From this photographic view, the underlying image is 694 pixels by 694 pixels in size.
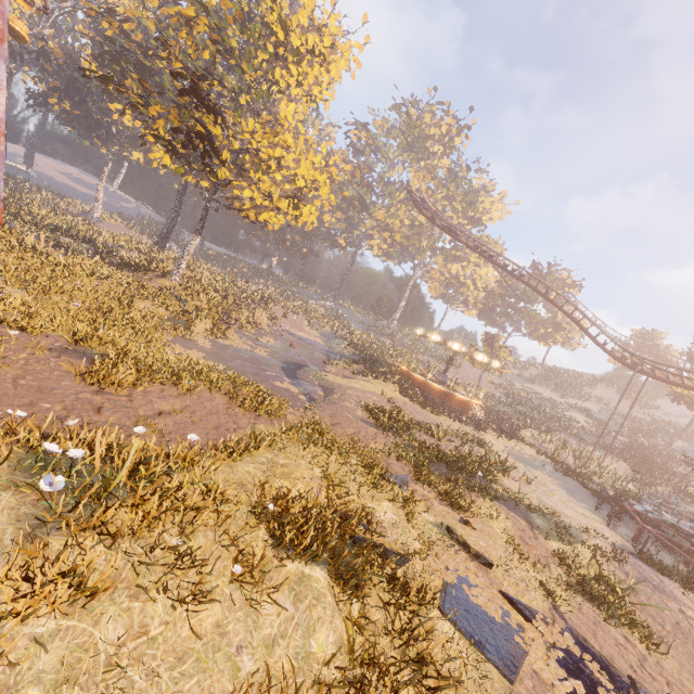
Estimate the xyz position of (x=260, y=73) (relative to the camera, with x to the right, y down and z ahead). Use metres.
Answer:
(-5.02, -15.94, 20.20)

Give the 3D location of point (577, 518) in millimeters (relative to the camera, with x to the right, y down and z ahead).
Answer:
(9312, 6946, 14023)

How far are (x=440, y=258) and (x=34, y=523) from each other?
63730 mm

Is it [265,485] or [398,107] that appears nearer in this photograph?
[265,485]

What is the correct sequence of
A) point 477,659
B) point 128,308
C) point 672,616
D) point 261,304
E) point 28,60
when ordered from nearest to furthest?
point 477,659 → point 672,616 → point 128,308 → point 261,304 → point 28,60

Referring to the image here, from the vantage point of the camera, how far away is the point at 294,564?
17.2ft

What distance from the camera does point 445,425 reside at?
1934 centimetres

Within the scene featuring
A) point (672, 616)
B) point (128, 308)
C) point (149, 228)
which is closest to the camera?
point (672, 616)

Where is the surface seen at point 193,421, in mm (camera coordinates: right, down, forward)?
(-3745, 1813, 8469)

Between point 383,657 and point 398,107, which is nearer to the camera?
point 383,657

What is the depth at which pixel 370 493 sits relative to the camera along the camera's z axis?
27.5 feet

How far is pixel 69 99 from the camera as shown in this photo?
1638 inches

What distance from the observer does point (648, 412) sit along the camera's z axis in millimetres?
54938

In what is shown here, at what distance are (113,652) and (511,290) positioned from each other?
2503 inches

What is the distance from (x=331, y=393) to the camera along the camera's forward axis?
17688 mm

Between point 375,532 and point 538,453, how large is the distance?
22.8 metres

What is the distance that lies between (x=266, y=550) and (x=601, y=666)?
655 cm

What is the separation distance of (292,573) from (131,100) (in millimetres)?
22871

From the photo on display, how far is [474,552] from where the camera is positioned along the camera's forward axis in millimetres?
7914

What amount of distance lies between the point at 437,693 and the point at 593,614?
5.94m

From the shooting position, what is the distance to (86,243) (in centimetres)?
2830

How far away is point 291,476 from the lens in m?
7.02

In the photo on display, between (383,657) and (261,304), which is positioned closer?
(383,657)
